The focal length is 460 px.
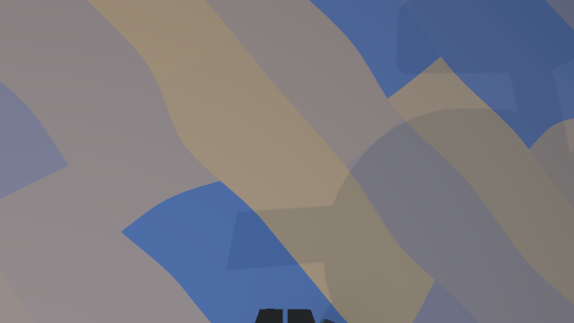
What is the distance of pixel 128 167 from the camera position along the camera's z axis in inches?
7.80

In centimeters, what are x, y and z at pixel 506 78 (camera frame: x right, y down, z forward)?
(12.6, -4.7, 26.5)

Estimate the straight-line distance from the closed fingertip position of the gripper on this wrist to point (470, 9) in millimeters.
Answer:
233

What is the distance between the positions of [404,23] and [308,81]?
71mm

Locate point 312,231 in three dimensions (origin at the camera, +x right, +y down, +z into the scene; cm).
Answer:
(1.2, 3.2, 20.9)

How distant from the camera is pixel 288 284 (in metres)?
0.199

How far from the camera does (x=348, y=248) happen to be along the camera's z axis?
21.1 cm

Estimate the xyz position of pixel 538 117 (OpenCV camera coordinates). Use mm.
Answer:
(142, -25, 262)

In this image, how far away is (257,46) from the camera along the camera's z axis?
23.2 cm

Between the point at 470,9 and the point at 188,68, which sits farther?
the point at 470,9

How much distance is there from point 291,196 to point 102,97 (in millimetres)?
95

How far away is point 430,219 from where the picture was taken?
0.739 feet

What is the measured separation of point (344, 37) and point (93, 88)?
12.8 cm

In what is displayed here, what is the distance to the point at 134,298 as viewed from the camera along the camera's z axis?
0.183 m

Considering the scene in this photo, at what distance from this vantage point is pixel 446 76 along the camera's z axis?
0.255 m

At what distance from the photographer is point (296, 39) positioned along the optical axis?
0.239 metres

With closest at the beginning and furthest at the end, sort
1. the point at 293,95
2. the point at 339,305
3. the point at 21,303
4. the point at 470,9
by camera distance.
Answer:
the point at 21,303 → the point at 339,305 → the point at 293,95 → the point at 470,9

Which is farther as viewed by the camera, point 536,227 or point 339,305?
point 536,227

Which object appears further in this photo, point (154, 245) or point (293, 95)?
point (293, 95)

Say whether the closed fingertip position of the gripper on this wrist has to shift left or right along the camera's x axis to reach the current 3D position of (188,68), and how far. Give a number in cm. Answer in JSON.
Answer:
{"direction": "left", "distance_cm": 4.6}

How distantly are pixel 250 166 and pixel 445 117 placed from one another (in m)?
0.110

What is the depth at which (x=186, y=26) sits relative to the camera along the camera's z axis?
8.89 inches

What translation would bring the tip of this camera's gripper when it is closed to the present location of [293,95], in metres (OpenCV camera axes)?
(0.004, -0.071, 0.112)

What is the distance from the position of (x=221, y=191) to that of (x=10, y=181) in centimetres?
8.4

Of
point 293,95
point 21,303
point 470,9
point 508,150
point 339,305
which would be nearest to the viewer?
point 21,303

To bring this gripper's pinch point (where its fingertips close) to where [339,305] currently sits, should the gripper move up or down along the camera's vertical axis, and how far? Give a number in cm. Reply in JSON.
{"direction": "down", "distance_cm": 2.4}
